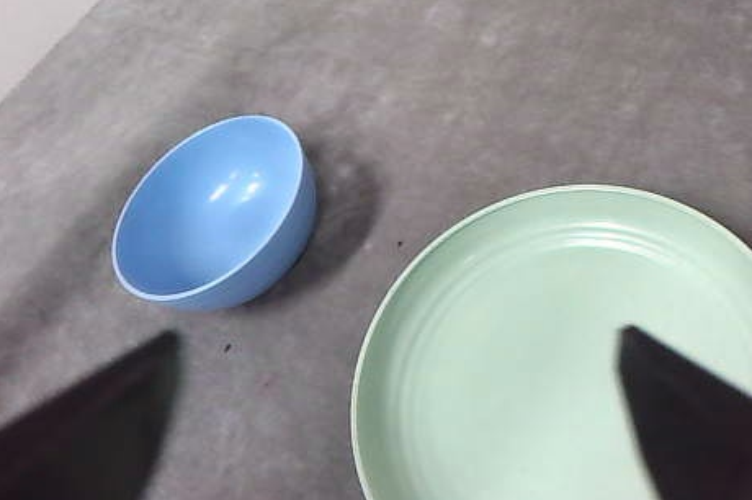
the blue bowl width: 129 mm.
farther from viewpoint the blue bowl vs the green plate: The blue bowl.
